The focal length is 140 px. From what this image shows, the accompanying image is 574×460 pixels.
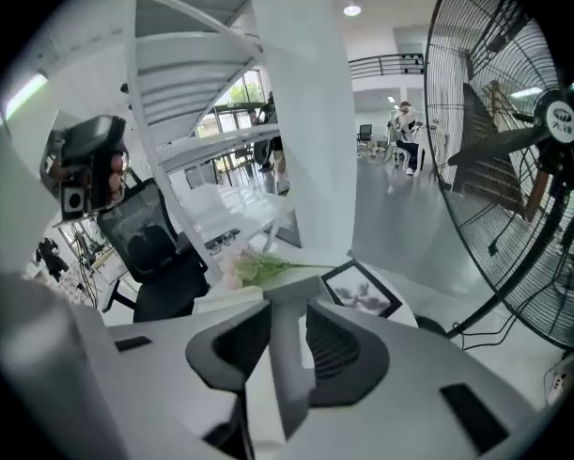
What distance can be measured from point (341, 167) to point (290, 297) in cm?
48.0

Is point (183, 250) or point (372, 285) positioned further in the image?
point (183, 250)

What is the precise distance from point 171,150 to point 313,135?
17.56 inches

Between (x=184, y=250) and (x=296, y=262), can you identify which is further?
(x=184, y=250)

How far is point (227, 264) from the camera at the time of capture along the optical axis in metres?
0.305

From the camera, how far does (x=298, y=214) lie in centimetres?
68.1

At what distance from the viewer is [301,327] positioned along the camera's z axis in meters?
0.241

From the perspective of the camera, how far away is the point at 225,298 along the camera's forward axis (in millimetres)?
238

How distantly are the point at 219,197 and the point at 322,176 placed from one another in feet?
3.467

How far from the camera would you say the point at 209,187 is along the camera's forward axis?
1.662 metres

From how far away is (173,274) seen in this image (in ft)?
2.481

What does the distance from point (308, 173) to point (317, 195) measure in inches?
3.67

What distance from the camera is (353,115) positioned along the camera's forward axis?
428 mm

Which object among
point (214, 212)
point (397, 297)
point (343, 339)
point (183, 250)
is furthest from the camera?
point (214, 212)

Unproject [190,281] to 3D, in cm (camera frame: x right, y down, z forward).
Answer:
(-54.6, 28.9, 68.7)

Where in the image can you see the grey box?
(285, 371)

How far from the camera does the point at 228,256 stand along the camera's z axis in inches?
12.46

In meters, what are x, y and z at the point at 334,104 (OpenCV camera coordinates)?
(0.154, -0.413, 0.361)
